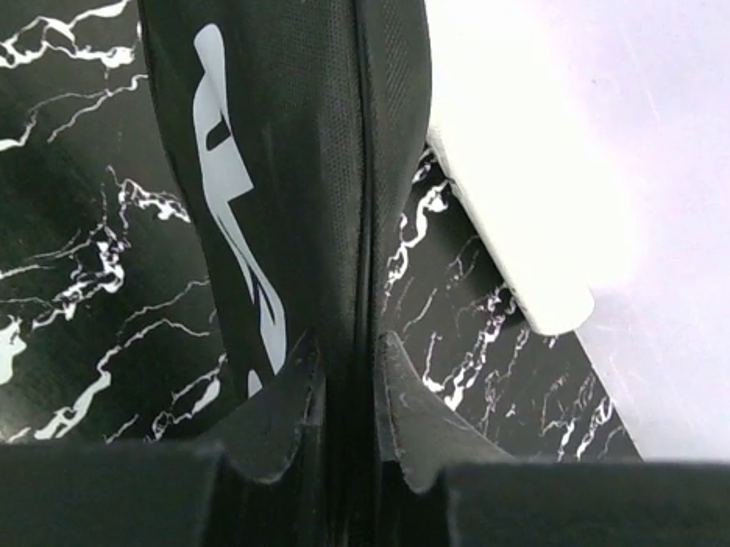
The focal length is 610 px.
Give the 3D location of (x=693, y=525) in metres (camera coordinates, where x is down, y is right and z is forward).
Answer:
(0.013, 0.017, 0.032)

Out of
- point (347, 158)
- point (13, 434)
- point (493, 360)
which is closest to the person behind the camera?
point (347, 158)

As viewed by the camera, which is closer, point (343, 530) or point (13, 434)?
point (343, 530)

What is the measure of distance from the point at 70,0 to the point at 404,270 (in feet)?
1.022

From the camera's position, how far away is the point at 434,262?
1.788 ft

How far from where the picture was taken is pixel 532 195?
0.583 m

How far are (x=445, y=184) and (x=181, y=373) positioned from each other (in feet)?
0.951

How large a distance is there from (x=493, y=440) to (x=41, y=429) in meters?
0.402

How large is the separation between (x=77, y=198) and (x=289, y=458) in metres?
0.336

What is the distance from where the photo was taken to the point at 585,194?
0.543 meters

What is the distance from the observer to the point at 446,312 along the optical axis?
1.816 ft

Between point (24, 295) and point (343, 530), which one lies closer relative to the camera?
point (343, 530)

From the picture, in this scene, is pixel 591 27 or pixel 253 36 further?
pixel 591 27

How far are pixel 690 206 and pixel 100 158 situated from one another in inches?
17.26

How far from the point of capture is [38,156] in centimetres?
34.7

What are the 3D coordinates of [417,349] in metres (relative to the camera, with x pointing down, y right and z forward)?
(0.066, 0.045, 0.529)

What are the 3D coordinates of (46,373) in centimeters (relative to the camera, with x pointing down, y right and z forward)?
(5.8, -18.5, 34.8)

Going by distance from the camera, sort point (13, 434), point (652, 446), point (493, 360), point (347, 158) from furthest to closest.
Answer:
point (652, 446), point (493, 360), point (13, 434), point (347, 158)

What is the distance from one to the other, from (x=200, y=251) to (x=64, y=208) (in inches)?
3.48

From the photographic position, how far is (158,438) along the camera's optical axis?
38.8cm

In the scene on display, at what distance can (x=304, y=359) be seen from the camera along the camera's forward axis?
12.2 cm

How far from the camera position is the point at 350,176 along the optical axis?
0.112 m

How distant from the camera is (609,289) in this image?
1.985 ft
